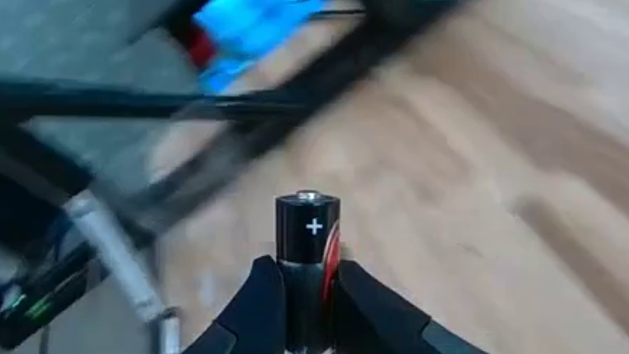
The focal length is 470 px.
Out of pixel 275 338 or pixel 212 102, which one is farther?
pixel 212 102

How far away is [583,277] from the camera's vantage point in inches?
11.05

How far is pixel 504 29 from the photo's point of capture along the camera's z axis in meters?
0.432

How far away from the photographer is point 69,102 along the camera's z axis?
428mm

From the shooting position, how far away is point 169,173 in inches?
22.42

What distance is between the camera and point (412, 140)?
1.356ft

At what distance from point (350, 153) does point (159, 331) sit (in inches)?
10.01

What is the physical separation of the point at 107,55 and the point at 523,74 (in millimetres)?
1947

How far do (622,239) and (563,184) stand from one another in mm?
51

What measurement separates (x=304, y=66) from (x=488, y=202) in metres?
0.278

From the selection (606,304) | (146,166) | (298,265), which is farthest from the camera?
(146,166)

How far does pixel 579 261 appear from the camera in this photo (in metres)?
0.287

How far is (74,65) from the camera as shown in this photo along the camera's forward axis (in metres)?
1.944

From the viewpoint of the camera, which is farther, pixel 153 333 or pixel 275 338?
pixel 153 333

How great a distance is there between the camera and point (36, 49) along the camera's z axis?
1866 mm

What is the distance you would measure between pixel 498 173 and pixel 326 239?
0.933 ft

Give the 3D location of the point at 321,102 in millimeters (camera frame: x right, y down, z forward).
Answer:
(6, -77, 499)

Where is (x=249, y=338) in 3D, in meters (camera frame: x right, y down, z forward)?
(-0.009, 0.024, 0.067)

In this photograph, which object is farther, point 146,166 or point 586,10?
point 146,166

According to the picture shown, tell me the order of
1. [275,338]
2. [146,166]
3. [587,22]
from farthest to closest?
[146,166], [587,22], [275,338]

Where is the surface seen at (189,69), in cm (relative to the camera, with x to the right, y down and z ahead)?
(-57.6, -49.0, 213.3)

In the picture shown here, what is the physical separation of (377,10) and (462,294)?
0.283 m

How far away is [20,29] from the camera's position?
1.807 m
